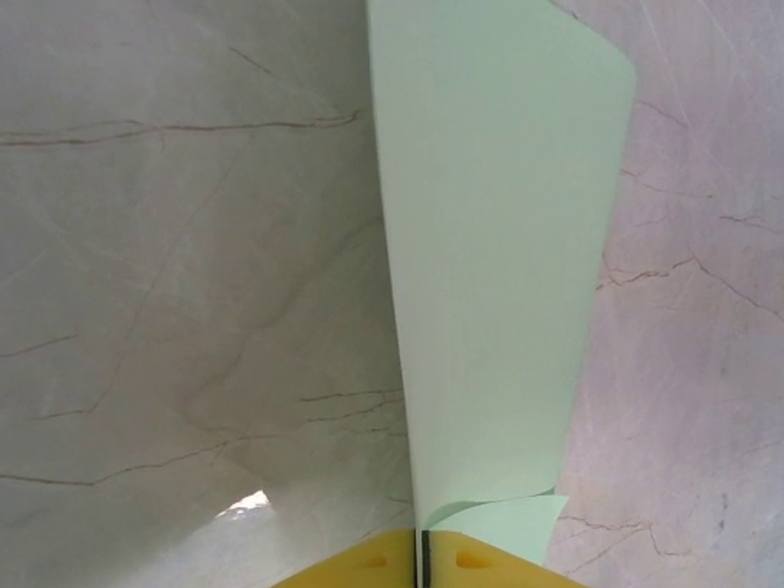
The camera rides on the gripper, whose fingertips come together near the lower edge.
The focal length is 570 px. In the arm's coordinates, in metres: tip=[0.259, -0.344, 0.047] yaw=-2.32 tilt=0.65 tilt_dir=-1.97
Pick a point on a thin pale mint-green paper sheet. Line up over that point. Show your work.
Thin pale mint-green paper sheet: at (503, 100)
Spot straight below the gripper: (342, 495)
Offset right in the image ≈ 0.041 m
Offset up in the image ≈ 0.078 m
Image right, in the arm's axes = (cos(yaw), sin(yaw)) = (cos(-2.32), sin(-2.32)) = (-0.681, -0.732)
Image up, in the arm's axes = (-sin(yaw), cos(yaw)) = (0.732, -0.681)
Move = offset right * image right + offset up * image up = 0.041 * (-0.681, -0.732) + 0.078 * (0.732, -0.681) = (0.029, -0.083) m
New position = tip + move = (0.259, -0.344) + (0.029, -0.083) = (0.288, -0.427) m
Distance to move = sqrt(0.029^2 + (-0.083)^2) = 0.088 m
Lined up already (within 0.02 m)? 0.088 >= 0.02, so no
